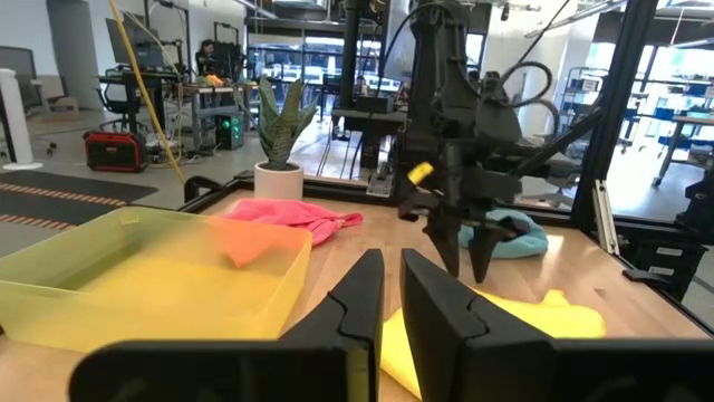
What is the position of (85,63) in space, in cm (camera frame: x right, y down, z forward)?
(-349.8, -180.7, 455.2)

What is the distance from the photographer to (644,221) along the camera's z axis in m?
0.760

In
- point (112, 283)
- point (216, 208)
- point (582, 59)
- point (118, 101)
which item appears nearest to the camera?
point (112, 283)

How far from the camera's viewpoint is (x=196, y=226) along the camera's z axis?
18.60 inches

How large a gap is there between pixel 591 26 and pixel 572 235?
3.872 m

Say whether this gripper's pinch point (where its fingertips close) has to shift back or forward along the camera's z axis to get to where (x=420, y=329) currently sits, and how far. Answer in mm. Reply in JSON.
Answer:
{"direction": "back", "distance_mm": 25}

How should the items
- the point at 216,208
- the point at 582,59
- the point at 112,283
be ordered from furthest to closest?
the point at 582,59, the point at 216,208, the point at 112,283

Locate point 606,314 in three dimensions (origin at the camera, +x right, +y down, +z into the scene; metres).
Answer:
(0.308, 0.137, 0.448)

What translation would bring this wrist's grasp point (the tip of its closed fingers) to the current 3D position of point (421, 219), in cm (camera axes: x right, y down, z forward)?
(11.1, 0.9, 60.6)

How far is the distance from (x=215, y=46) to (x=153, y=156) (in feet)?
5.551

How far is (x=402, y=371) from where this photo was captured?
323 millimetres

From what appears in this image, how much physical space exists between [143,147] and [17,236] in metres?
1.682

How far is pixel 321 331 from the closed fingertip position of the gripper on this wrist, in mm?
52

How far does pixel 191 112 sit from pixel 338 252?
4.636 m

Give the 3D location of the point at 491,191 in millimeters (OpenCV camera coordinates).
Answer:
(161, -17, 443)

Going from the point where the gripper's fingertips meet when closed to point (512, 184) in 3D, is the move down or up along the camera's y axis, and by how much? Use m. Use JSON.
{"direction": "up", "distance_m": 0.044}

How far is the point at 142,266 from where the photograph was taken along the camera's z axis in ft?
1.514

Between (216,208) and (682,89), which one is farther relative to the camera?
(682,89)

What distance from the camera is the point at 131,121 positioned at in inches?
159.74

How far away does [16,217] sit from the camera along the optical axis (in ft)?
8.071

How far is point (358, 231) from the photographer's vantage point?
63.3cm

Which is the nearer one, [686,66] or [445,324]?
[445,324]

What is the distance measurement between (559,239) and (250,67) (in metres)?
4.790

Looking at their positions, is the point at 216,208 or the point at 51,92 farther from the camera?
the point at 51,92

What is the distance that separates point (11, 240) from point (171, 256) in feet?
8.200

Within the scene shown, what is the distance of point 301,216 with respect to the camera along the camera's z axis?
60.3 cm

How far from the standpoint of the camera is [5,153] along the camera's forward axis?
361.0 centimetres
